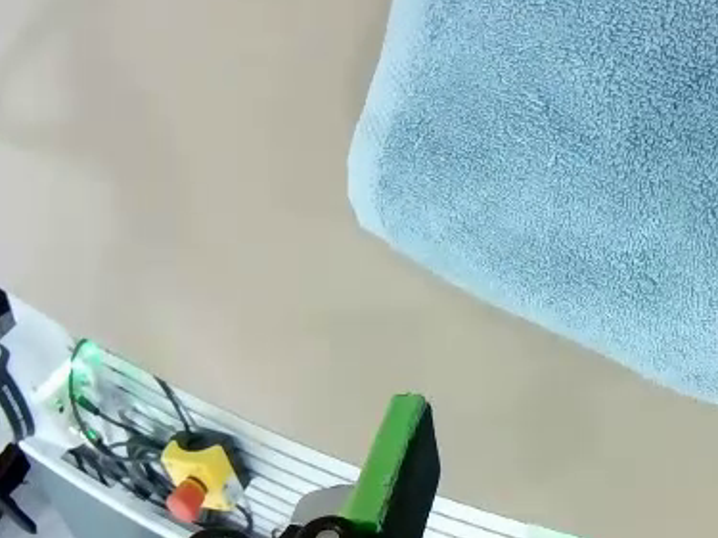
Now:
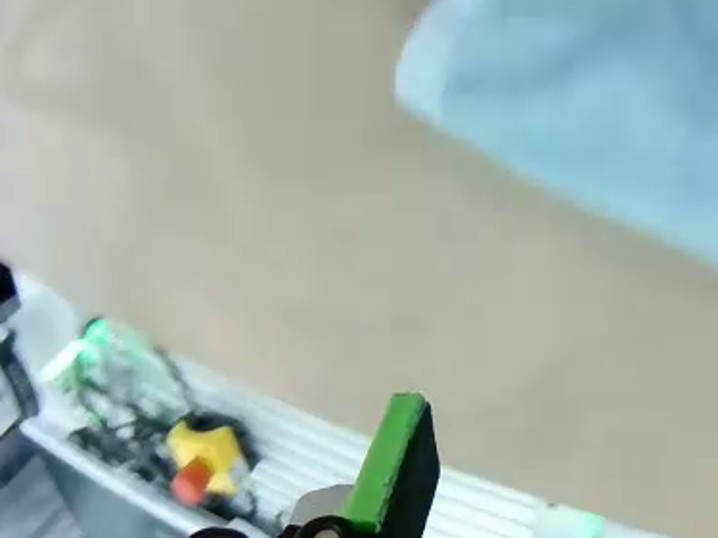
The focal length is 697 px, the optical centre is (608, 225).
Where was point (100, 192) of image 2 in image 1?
[81, 220]
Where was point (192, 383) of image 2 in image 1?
[184, 401]
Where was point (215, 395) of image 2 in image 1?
[207, 413]
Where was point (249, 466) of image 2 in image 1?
[243, 483]
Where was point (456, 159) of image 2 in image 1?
hidden
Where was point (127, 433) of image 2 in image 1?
[121, 452]
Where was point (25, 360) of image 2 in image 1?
[20, 380]
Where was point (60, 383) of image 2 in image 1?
[54, 403]
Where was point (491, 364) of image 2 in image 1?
[474, 391]
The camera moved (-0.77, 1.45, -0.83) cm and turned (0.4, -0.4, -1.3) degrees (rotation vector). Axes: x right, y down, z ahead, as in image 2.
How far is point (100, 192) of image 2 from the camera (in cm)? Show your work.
In image 1: (81, 220)
Lens distortion: too large to triangulate
Depth by eye: about 41.8 cm
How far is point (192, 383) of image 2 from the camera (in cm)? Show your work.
In image 1: (184, 401)
Lens distortion: too large to triangulate
Depth by eye: about 69.5 cm
